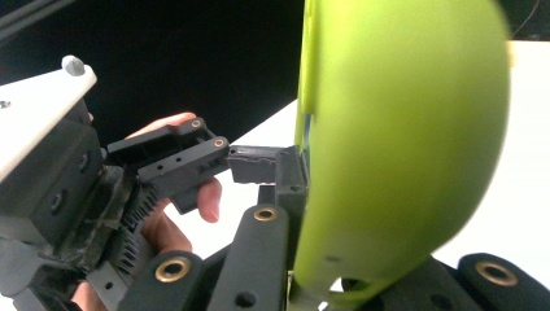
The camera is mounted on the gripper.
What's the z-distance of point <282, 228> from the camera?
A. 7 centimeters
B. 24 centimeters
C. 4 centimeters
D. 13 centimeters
A

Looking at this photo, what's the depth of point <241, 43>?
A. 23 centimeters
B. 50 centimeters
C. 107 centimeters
C

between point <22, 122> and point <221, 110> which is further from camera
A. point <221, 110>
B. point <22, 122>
A

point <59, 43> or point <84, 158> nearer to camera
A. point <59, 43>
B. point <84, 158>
B

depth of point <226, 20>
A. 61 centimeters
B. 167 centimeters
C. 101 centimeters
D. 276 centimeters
C

